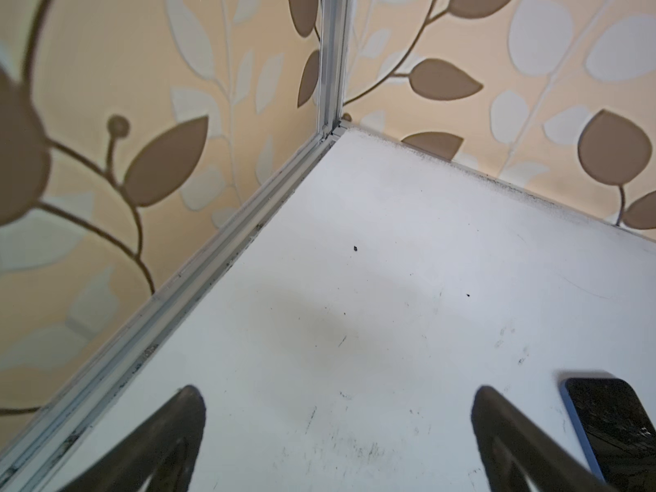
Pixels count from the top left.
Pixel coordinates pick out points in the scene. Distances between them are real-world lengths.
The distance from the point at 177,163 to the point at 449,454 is 35.7 cm.
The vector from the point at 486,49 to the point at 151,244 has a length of 48.6 cm.
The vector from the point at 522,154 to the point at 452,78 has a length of 16.3 cm.
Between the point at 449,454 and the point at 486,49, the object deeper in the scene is the point at 486,49.
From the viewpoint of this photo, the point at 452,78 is 41.2 cm away.
